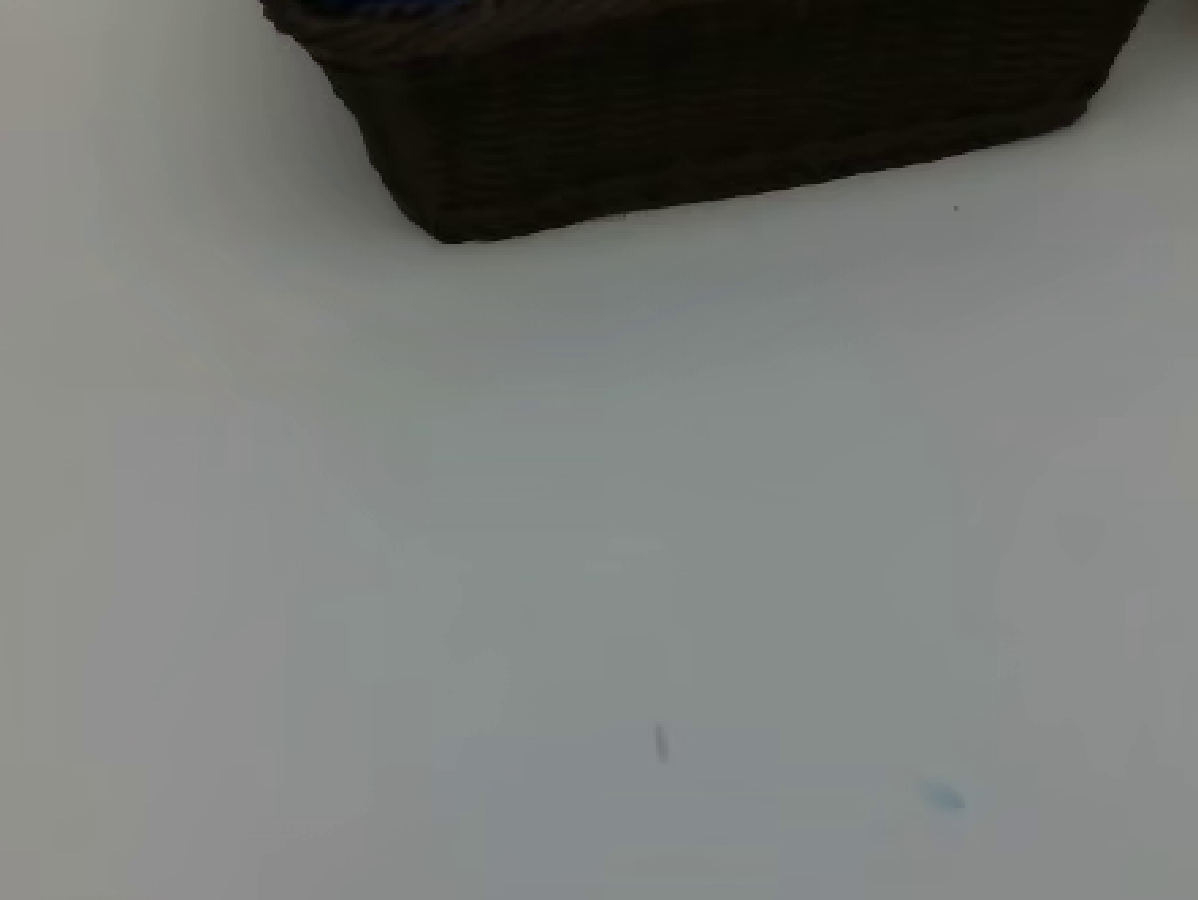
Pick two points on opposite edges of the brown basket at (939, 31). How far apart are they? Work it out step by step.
Real size ≈ 24.7 cm
Opposite edges: (336, 89), (1142, 4)
Size in pixels = √((1142 − 336)² + (89 − 4)²) = 810 px
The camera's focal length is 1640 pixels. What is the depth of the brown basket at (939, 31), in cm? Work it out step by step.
Distance = focal length × real size ÷ size in pixels = 1640 × 24.7 ÷ 810 = 50.0 cm
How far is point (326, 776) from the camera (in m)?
0.421
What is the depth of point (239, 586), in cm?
45.4
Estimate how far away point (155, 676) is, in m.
0.439
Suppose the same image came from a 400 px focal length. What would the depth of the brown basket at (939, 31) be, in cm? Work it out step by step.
Distance = focal length × real size ÷ size in pixels = 400 × 24.7 ÷ 810 = 12.2 cm
